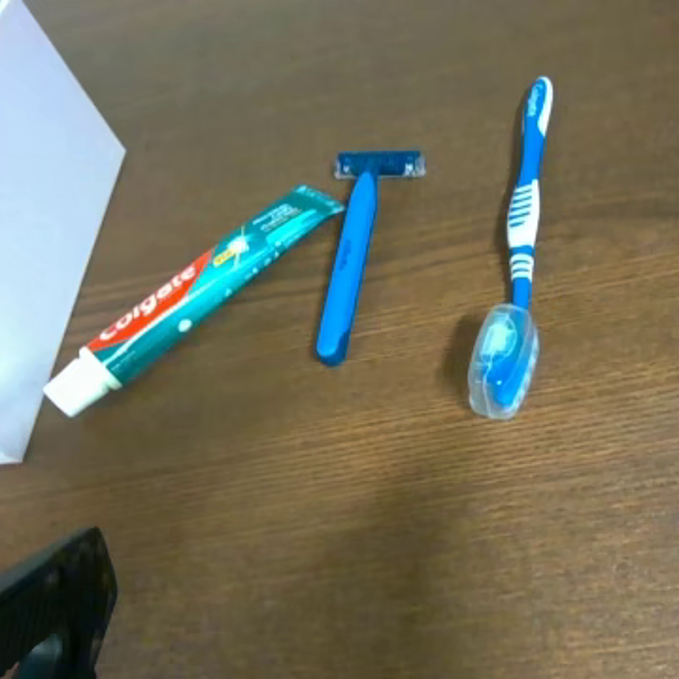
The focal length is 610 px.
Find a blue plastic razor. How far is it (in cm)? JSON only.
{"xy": [366, 166], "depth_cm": 29.3}
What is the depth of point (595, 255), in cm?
24.9
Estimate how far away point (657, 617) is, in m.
0.17
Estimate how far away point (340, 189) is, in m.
0.30
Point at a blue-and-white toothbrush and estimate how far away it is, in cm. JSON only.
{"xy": [500, 364], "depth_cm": 20.6}
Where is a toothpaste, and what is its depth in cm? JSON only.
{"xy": [132, 342], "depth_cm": 24.3}
